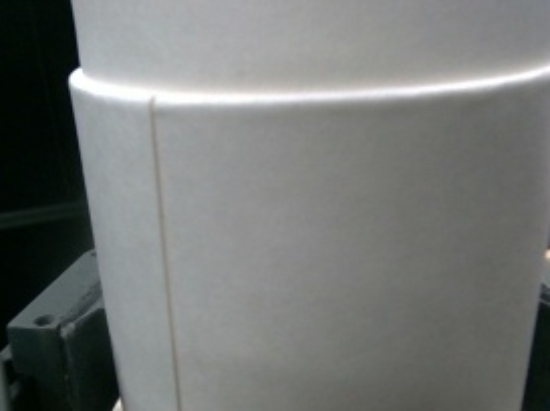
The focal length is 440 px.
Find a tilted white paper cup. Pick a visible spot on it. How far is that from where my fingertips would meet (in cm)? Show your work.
Where the fingertips would meet: at (303, 267), depth ≈ 11.2 cm
Tilted white paper cup: at (327, 250), depth ≈ 4.6 cm
Forward = object depth − fingertip depth = 4.6 − 11.2 = -6.6 cm
Right of the fingertips ≈ -0.3 cm
Down from the fingertips ≈ -0.6 cm
Total distance = √(forward² + right² + down²) = √((-6.6)² + (-0.3)² + (-0.6)²) = 6.6 cm
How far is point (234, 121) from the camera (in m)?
0.042
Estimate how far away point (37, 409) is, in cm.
6.7
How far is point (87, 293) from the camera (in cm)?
7.4
